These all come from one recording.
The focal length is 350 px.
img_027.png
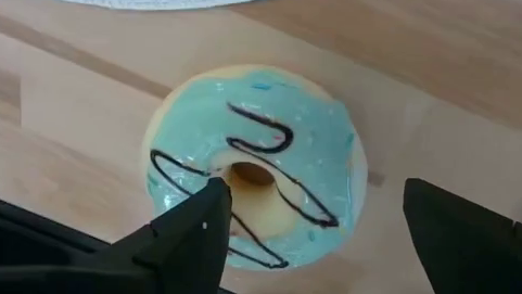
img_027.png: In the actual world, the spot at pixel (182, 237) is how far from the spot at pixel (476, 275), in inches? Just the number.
2.4

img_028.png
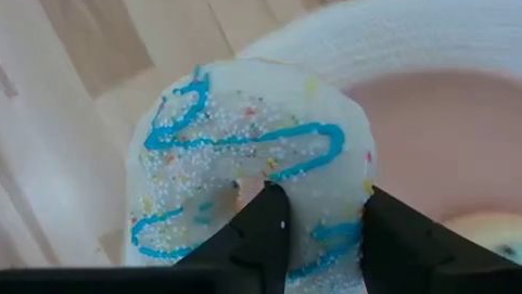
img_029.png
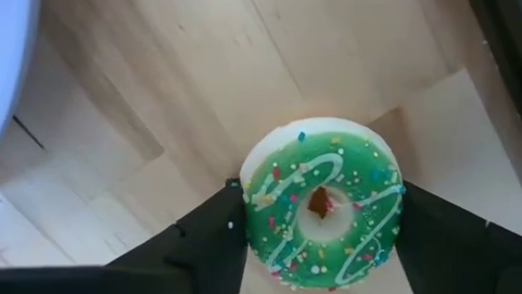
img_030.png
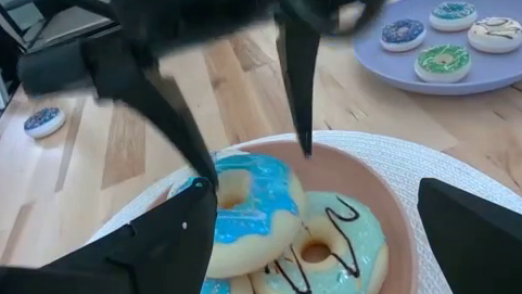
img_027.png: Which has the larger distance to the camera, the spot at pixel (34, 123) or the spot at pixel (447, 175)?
spot at pixel (34, 123)

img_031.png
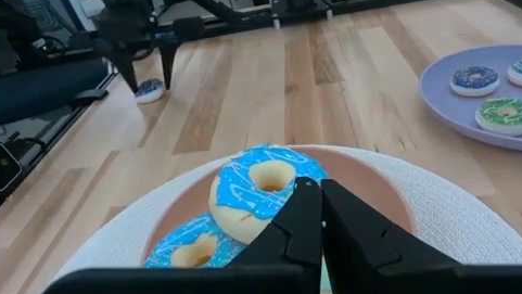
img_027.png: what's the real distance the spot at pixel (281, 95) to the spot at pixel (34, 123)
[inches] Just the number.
4.9

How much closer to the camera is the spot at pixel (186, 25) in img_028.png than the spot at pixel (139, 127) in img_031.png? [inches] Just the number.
11.9

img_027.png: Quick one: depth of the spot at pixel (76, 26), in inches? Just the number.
5.6

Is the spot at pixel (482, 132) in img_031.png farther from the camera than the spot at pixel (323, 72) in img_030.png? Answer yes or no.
No.

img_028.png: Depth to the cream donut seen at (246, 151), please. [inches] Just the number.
3.5

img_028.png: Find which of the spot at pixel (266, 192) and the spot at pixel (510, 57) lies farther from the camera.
spot at pixel (510, 57)

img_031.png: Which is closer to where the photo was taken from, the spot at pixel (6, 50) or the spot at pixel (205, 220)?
spot at pixel (205, 220)

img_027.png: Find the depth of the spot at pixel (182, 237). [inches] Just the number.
2.8

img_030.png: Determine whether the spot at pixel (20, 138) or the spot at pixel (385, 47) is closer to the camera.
spot at pixel (385, 47)

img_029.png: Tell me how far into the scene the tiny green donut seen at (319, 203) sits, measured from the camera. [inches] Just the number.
3.9

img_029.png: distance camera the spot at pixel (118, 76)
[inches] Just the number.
4.0

